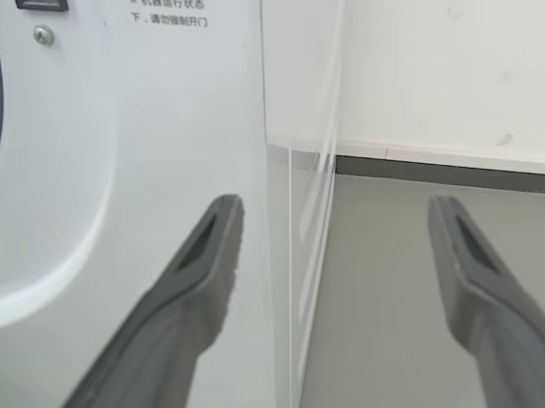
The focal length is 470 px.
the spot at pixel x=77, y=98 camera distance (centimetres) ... 23.6
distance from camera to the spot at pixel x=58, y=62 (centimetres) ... 22.7
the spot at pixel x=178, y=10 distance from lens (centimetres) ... 17.9
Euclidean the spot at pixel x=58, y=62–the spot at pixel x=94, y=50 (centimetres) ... 2.3
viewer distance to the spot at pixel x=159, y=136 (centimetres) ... 21.7
